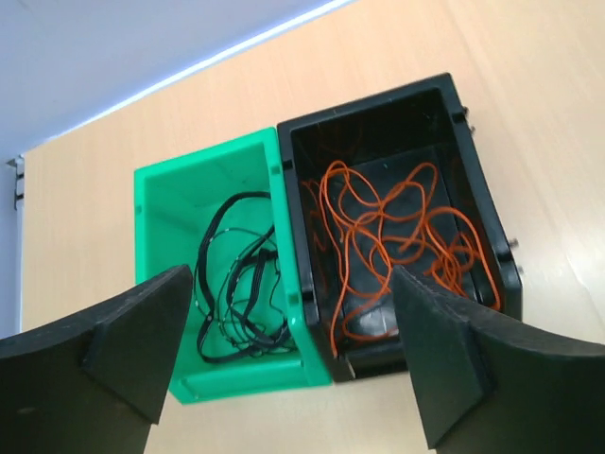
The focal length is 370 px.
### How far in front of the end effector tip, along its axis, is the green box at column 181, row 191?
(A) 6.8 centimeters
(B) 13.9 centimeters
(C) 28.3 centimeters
(B) 13.9 centimeters

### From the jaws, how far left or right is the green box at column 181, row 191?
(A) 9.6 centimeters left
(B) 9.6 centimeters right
(A) 9.6 centimeters left

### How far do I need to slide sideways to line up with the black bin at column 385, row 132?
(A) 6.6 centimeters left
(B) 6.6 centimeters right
(B) 6.6 centimeters right

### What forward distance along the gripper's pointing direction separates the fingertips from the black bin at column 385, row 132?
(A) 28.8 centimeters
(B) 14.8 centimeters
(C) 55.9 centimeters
(B) 14.8 centimeters

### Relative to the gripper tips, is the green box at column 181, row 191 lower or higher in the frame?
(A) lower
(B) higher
(B) higher

